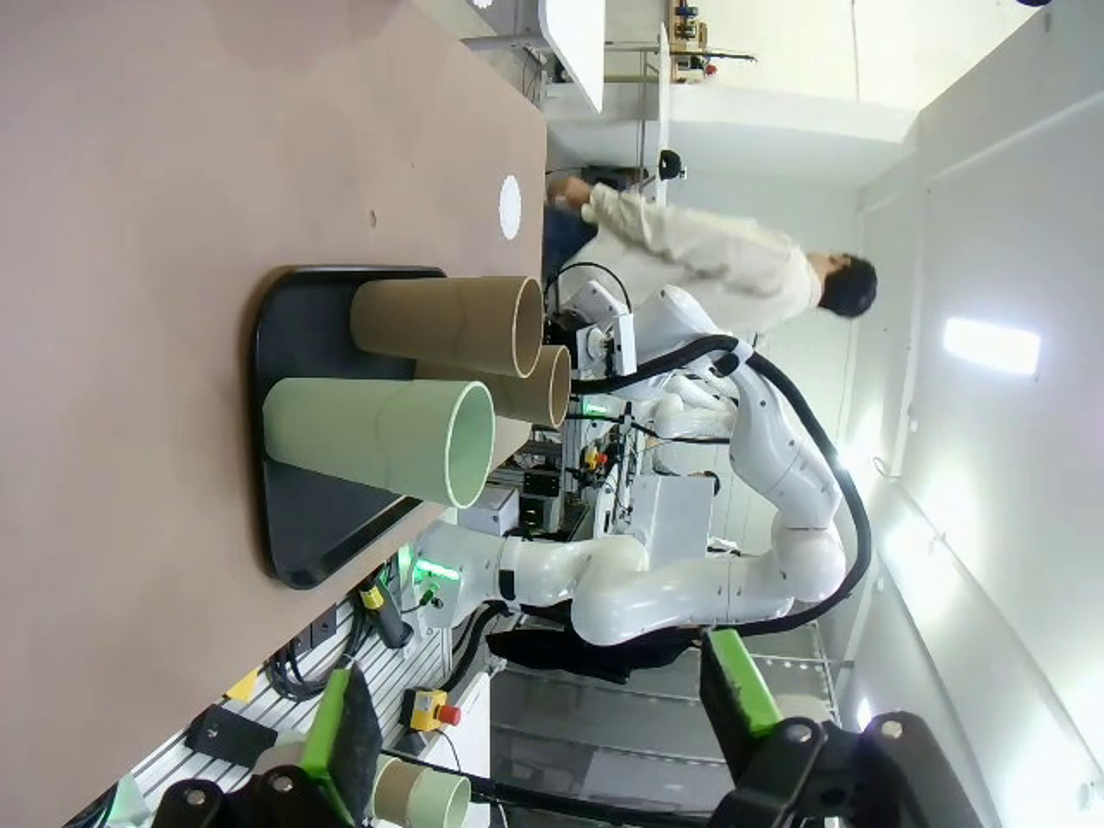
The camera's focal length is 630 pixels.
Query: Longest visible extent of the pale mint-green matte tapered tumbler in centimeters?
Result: 16.7
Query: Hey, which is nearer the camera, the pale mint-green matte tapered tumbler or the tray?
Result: pale mint-green matte tapered tumbler
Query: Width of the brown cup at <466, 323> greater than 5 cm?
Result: Yes
